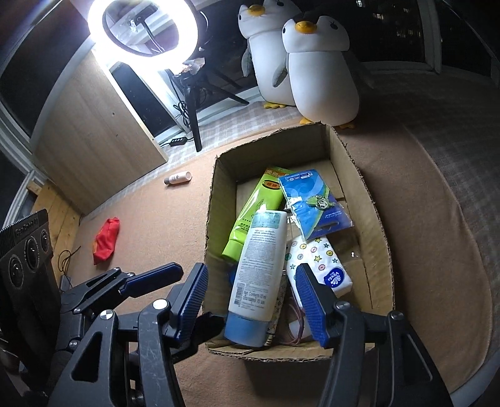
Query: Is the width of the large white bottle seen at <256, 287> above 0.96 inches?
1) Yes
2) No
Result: 1
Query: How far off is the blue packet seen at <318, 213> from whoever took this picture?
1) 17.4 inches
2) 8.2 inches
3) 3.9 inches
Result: 2
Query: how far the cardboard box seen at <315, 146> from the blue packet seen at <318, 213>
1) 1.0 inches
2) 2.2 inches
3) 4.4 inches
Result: 3
